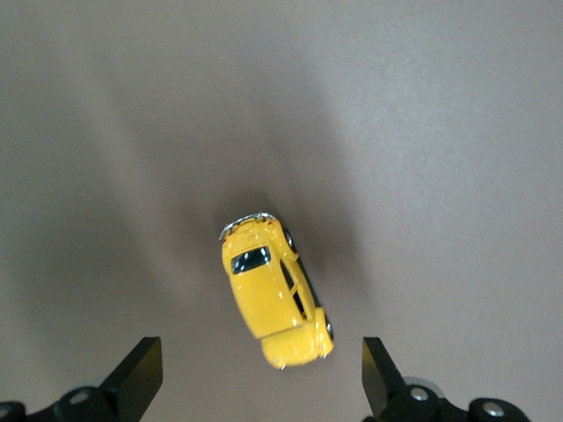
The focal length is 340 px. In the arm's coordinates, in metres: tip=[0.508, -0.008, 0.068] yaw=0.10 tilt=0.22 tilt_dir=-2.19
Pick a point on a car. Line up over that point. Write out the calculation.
Car: pixel (271, 292)
Spot straight below the gripper: (277, 300)
Error right in the picture ≈ -0.004 m
Error up in the picture ≈ 0.004 m
Picture right, in the arm's axes = (cos(yaw), sin(yaw)) = (cos(0.10), sin(0.10)) = (0.995, 0.100)
Picture up, in the arm's axes = (-sin(yaw), cos(yaw)) = (-0.100, 0.995)
Move = error right × picture right + error up × picture up = -0.004 × (0.995, 0.100) + 0.004 × (-0.100, 0.995) = (-0.004, 0.004) m
New position = tip + move = (0.508, -0.008) + (-0.004, 0.004) = (0.504, -0.004) m
Length of the move = √((-0.004)² + 0.004²) = 0.006 m
Lined up already (within 0.02 m)? 0.006 < 0.02, so yes
